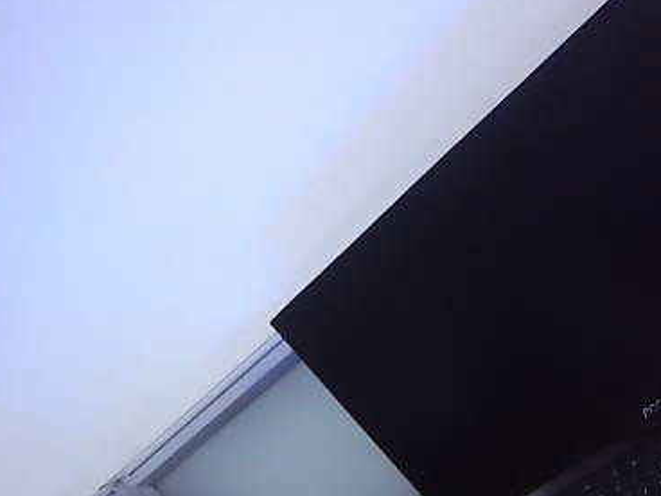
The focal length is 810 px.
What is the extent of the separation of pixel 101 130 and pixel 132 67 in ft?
0.329

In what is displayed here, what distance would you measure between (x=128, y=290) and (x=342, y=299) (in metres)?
0.359

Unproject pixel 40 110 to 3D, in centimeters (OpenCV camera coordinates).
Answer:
(-40.4, -19.2, 110.4)

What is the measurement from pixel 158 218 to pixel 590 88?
572mm

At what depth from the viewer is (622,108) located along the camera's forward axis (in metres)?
0.757

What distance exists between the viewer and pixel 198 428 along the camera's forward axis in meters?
1.128

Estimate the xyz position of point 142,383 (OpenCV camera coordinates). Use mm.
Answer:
(-271, 197, 1165)

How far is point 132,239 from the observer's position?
3.634 ft

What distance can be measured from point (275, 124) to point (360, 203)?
0.141 metres

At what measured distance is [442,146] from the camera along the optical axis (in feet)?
3.024

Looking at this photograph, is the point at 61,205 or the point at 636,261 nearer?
the point at 636,261

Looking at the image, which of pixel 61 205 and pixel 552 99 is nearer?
pixel 552 99

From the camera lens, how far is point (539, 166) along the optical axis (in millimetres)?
800

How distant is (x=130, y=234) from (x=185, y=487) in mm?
390

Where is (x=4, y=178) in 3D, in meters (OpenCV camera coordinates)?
(-0.477, -0.101, 1.156)

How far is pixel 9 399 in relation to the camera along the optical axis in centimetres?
127.0

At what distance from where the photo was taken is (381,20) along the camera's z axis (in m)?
0.909

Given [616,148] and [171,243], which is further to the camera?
[171,243]

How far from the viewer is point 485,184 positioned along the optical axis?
2.710 ft

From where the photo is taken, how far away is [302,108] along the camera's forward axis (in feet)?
3.188

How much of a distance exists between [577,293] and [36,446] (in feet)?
2.895
